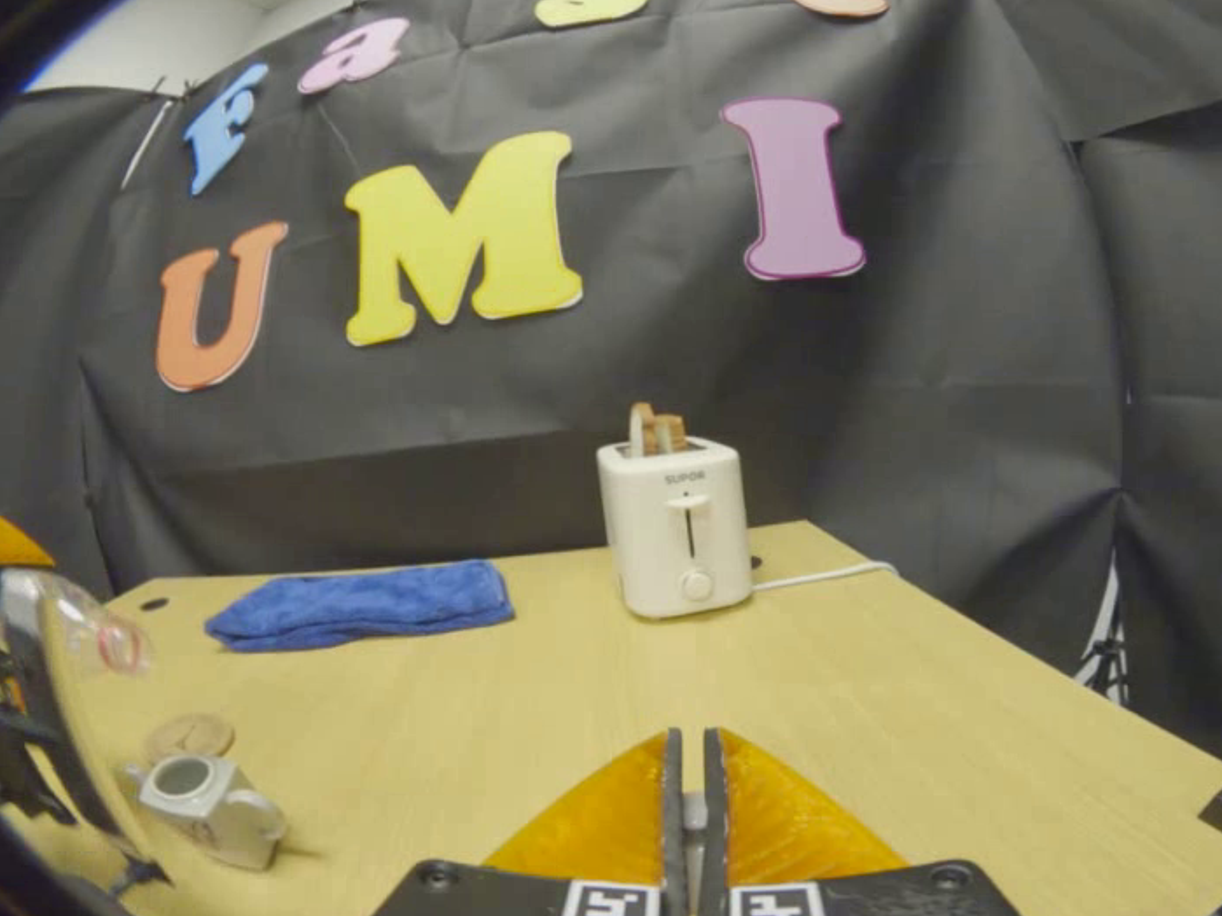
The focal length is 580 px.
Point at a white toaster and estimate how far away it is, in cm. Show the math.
Pixel: (675, 528)
Edges: (607, 534), (746, 518)
Apparent size = √((746 − 607)² + (534 − 518)²) = 140 px
Real size ≈ 12.7 cm
Distance = focal length × real size / apparent size = 580 × 12.7 / 140 = 52.6 cm
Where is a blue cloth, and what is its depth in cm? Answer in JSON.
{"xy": [319, 610], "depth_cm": 50.8}
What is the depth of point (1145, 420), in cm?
56.7
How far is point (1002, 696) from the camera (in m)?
0.324
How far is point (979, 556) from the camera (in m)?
0.728
